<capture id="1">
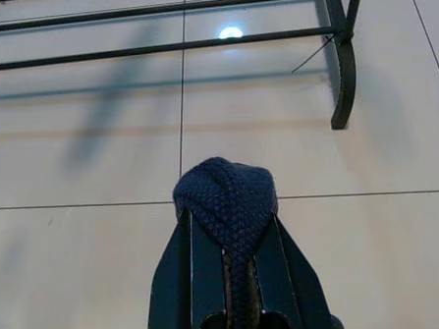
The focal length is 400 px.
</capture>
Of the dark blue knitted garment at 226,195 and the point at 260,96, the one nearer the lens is the dark blue knitted garment at 226,195.
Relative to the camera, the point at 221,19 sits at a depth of 38.9 inches.
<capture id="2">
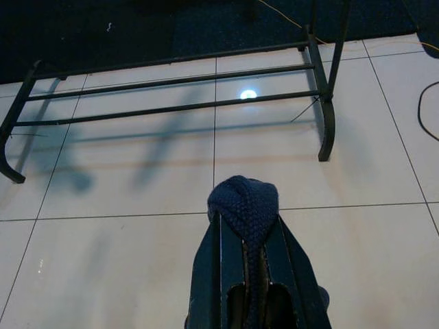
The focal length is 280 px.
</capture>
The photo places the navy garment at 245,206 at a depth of 3.4 inches.
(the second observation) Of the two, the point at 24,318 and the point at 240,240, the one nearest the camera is the point at 240,240.
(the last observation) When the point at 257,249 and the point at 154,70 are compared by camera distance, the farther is the point at 154,70.
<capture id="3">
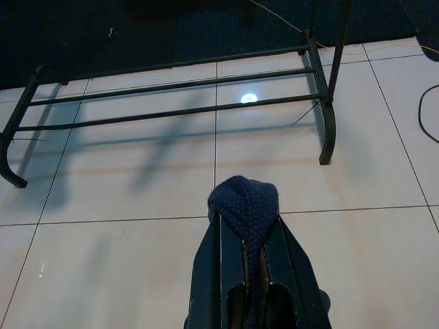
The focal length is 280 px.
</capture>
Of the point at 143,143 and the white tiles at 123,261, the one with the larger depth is the point at 143,143.
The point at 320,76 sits 31.9 inches from the camera.
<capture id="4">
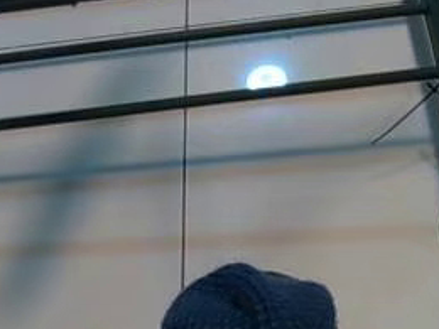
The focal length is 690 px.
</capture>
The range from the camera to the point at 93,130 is 39.2 inches.
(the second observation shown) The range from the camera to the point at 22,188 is 36.5 inches.
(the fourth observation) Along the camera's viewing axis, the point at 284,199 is 35.0 inches out.
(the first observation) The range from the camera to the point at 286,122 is 33.6 inches.
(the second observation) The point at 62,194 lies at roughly 35.3 inches from the camera.
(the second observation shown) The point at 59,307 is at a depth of 28.6 inches.
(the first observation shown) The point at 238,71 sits 36.1 inches from the camera.
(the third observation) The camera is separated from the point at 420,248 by 26.6 inches.
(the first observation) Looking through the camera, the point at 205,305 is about 2.8 inches away.
